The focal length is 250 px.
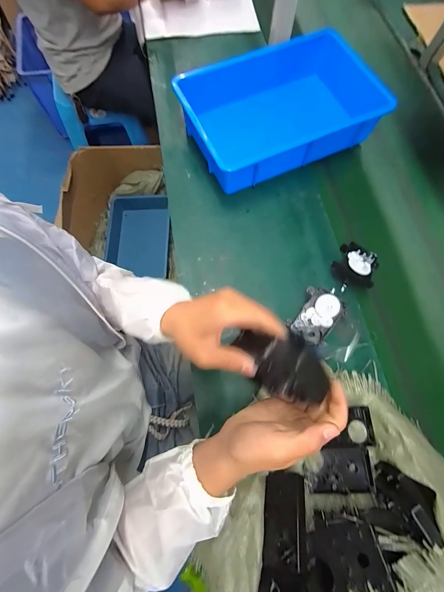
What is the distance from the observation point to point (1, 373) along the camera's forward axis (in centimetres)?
20.9

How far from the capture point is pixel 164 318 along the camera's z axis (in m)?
0.314

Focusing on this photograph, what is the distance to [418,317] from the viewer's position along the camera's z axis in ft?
2.130

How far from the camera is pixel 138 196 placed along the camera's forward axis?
3.846 ft

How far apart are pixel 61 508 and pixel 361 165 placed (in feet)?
2.651

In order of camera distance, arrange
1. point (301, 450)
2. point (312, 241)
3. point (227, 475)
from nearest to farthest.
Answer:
point (301, 450)
point (227, 475)
point (312, 241)

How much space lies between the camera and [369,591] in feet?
0.953

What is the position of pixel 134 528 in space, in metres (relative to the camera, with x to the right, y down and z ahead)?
(-0.102, 0.269, 0.293)

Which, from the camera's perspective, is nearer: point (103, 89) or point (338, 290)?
point (338, 290)

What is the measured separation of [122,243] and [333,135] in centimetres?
98.9

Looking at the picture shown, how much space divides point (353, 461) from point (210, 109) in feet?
2.641

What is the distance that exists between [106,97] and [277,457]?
1.246 meters

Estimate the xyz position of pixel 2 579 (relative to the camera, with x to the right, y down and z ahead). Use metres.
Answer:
(-0.158, 0.205, 0.183)

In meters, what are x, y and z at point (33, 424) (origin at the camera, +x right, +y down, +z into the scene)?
(-0.164, 0.112, 0.221)

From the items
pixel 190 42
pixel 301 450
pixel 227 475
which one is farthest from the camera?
pixel 190 42

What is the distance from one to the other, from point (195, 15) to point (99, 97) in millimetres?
430

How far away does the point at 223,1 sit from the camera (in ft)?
2.623

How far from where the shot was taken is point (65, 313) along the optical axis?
296 millimetres

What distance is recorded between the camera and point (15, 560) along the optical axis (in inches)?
7.57

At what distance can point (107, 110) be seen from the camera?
101.3 centimetres

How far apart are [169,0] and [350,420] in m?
1.239

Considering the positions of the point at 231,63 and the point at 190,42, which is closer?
the point at 231,63
